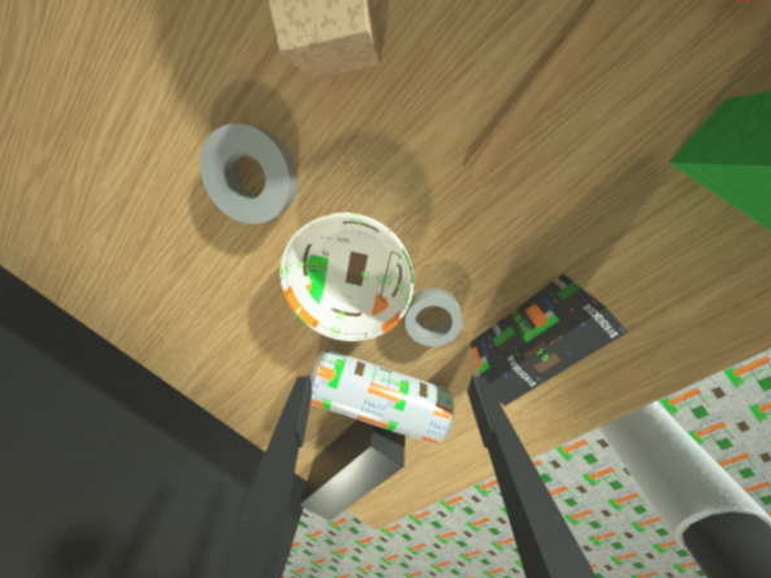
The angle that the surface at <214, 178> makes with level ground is 0°.
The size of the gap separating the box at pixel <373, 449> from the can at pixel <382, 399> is 5 mm.
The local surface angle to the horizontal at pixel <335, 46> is 89°.
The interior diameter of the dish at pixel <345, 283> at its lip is 101 mm.
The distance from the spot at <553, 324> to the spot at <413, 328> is 106 mm.
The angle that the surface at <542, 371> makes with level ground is 0°.
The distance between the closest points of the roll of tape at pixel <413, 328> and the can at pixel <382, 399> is 39 mm.
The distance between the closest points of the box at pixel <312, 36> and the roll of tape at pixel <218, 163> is 46 mm.
